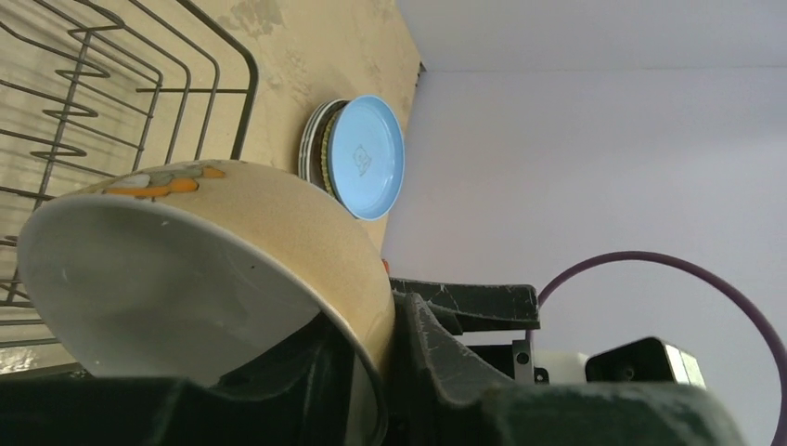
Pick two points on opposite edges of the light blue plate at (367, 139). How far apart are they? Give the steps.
Physical size ≈ 19.5 cm
Opposite edges: (366, 96), (366, 219)
Size in the image = 219 - 96 = 123 px
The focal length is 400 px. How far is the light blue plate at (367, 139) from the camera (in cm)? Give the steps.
Depth = focal length * physical size / size in the image = 400 * 19.5 / 123 = 63.4 cm
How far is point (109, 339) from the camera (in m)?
0.131
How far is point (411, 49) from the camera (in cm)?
94.9
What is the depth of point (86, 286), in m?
0.122
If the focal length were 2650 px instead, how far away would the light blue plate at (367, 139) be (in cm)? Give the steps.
Depth = focal length * physical size / size in the image = 2650 * 19.5 / 123 = 420.1 cm
